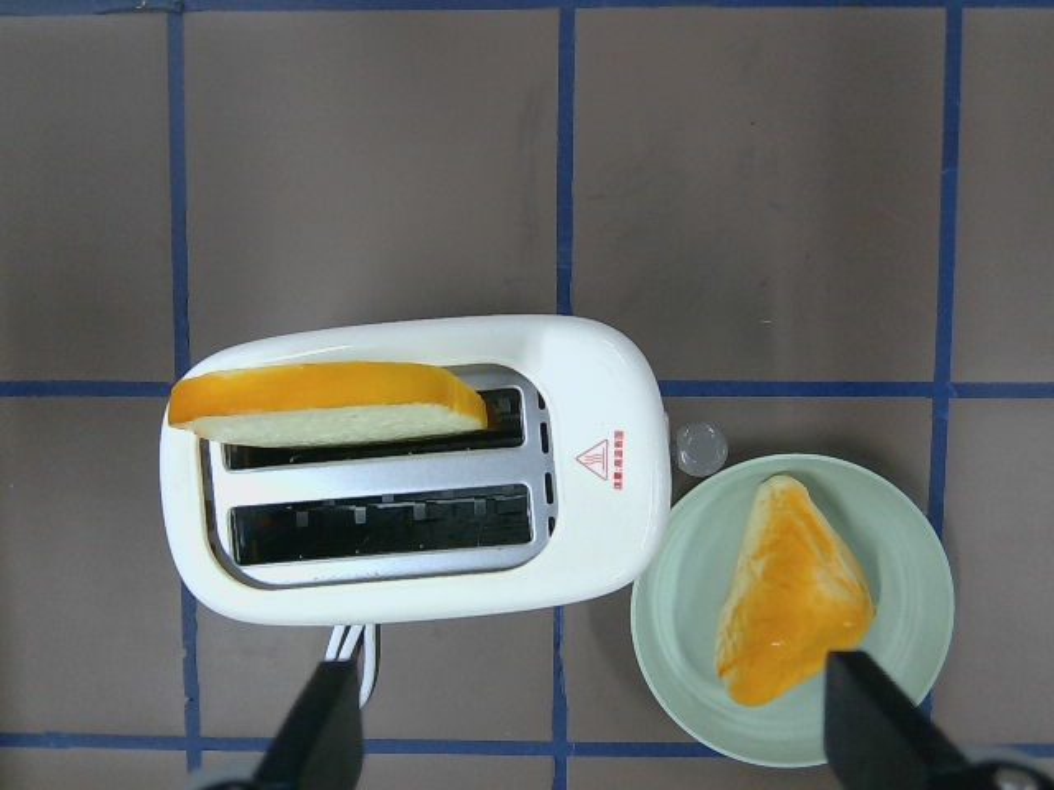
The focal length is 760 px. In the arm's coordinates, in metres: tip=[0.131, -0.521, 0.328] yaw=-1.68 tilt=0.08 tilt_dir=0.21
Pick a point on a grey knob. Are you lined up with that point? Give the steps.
Grey knob: pixel (702, 445)
Spot straight below the gripper: (570, 524)
Error right in the image: about 0.060 m
Error up in the image: about 0.032 m
Image right, in the arm's axes = (cos(yaw), sin(yaw)) = (cos(-1.68), sin(-1.68)) = (-0.109, -0.994)
Image up, in the arm's axes = (-sin(yaw), cos(yaw)) = (0.994, -0.109)
Move = error right * image right + error up * image up = 0.060 * (-0.109, -0.994) + 0.032 * (0.994, -0.109) = (0.025, -0.063) m
Goal = tip + move = (0.131, -0.521) + (0.025, -0.063) = (0.156, -0.584) m
Distance to move = sqrt(0.025^2 + (-0.063)^2) = 0.068 m
Lined up (within 0.02 m)? 0.068 >= 0.02, so no
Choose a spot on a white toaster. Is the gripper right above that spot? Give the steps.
White toaster: pixel (596, 557)
Spot straight below the gripper: (570, 524)
Error right in the image: about 0.011 m
Error up in the image: about -0.015 m
Image right, in the arm's axes = (cos(yaw), sin(yaw)) = (cos(-1.68), sin(-1.68)) = (-0.109, -0.994)
Image up, in the arm's axes = (-sin(yaw), cos(yaw)) = (0.994, -0.109)
Move = error right * image right + error up * image up = 0.011 * (-0.109, -0.994) + (-0.015) * (0.994, -0.109) = (-0.016, -0.009) m
Goal = tip + move = (0.131, -0.521) + (-0.016, -0.009) = (0.115, -0.530) m
Distance to move = sqrt((-0.016)^2 + (-0.009)^2) = 0.018 m
Lined up (within 0.02 m)? 0.018 < 0.02, so yes
